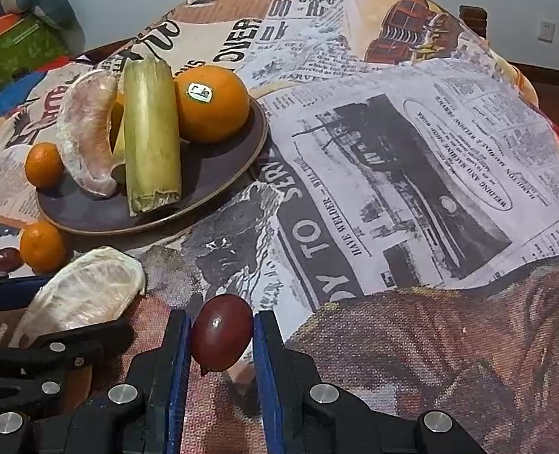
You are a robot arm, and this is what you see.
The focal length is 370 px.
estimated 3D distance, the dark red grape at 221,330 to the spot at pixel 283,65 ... 35.3 centimeters
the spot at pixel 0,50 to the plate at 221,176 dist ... 156.1 centimeters
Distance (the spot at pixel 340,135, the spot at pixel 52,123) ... 30.6 centimeters
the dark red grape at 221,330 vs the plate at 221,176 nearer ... the dark red grape
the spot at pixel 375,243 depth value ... 20.5 centimeters
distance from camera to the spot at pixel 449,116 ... 29.3 centimeters
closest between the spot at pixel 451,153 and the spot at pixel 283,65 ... the spot at pixel 451,153
